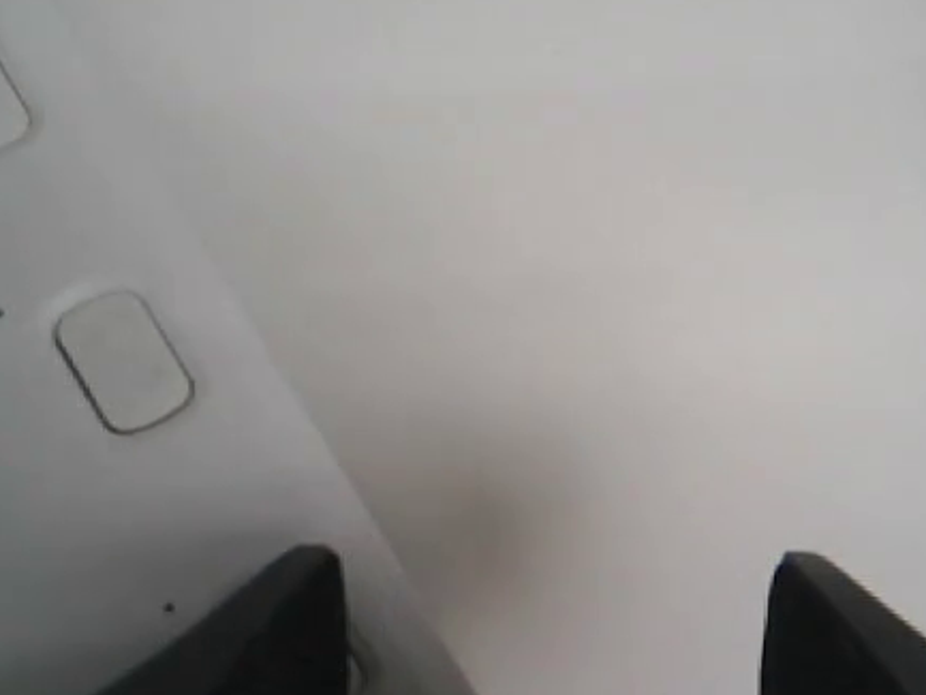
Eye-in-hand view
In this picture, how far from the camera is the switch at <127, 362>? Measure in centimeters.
Depth: 12.4 centimeters.
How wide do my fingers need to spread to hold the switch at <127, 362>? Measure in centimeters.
Somewhere near 1.1 centimeters.
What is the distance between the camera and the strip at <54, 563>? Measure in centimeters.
Its depth is about 11.7 centimeters.
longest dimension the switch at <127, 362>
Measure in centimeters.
My estimate is 1.6 centimeters.
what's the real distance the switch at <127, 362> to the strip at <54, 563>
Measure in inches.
Looks like 0.9 inches.
